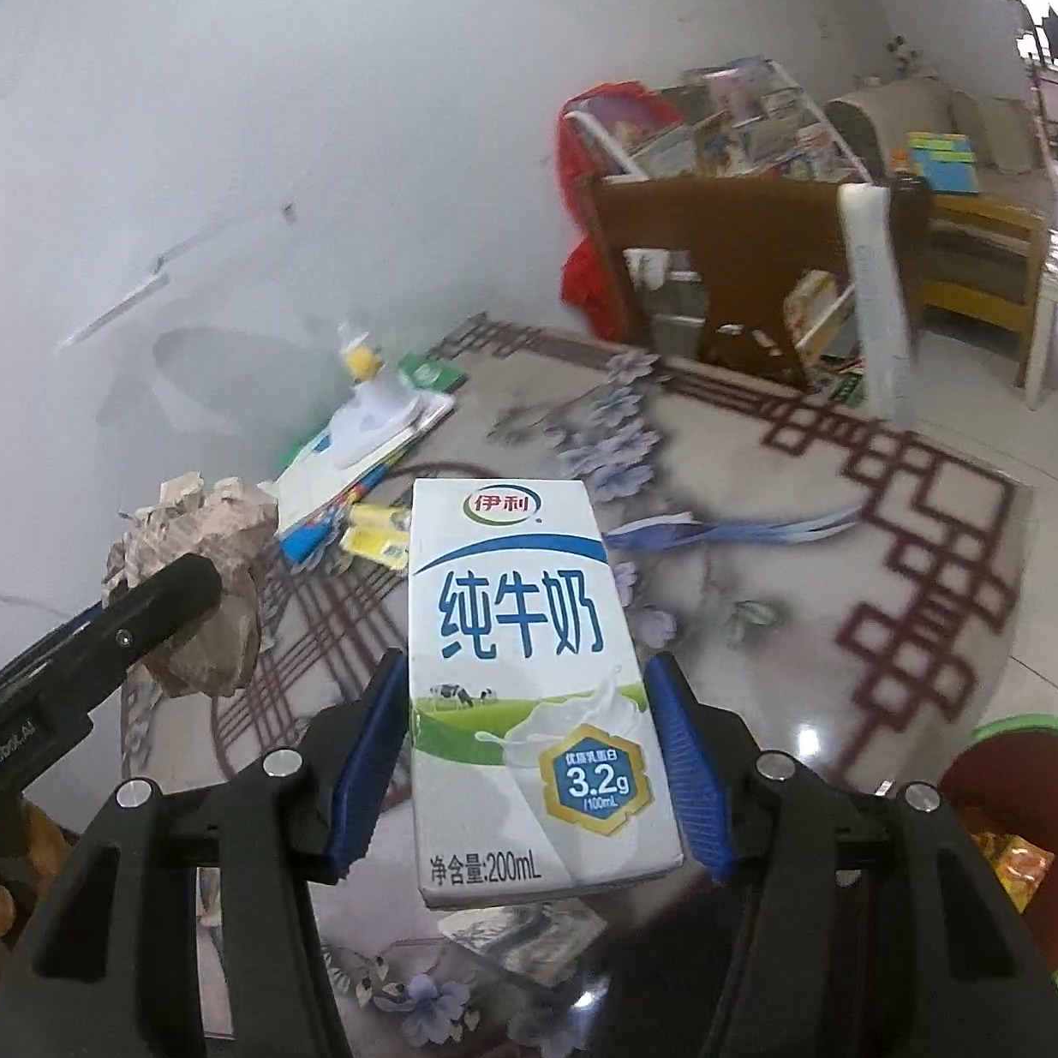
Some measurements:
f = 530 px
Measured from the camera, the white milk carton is 0.10 m away.
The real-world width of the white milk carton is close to 0.05 m.
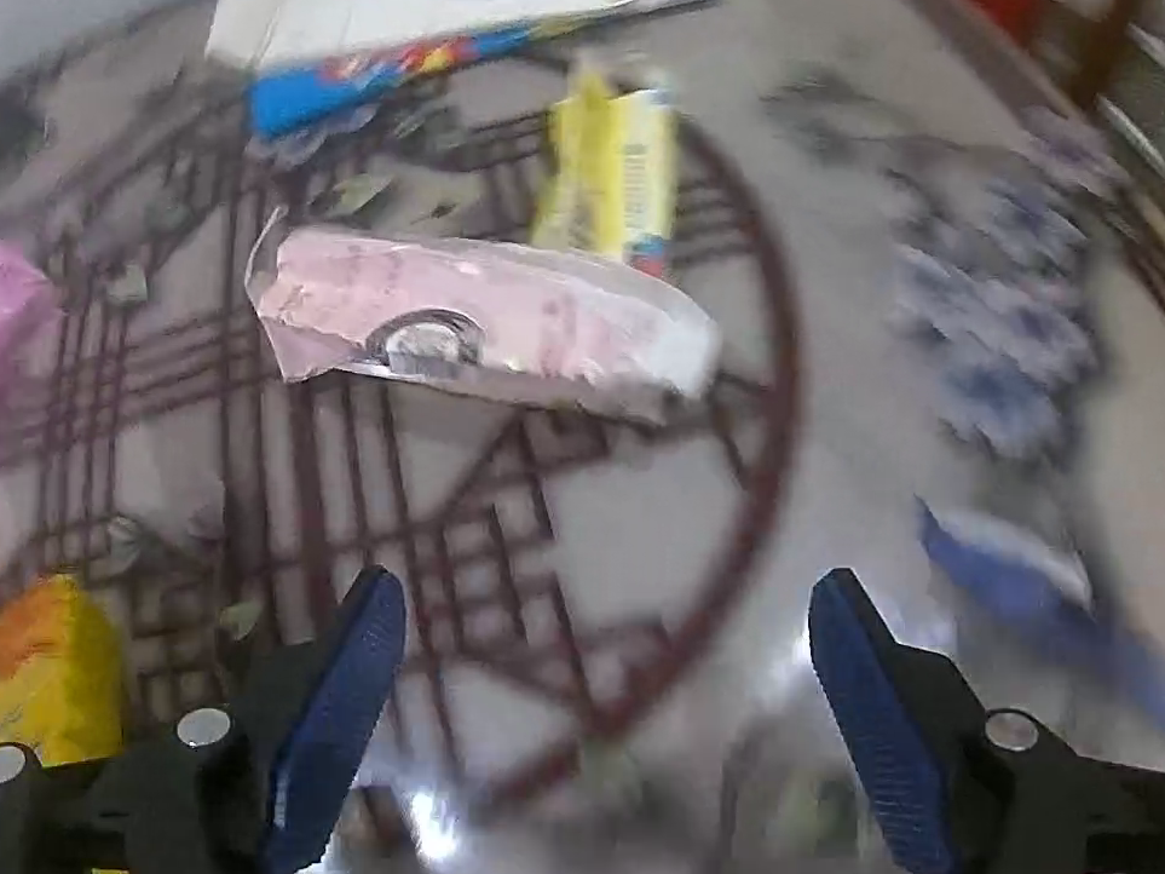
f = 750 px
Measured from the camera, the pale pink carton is 0.24 m away.
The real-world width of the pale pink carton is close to 0.05 m.
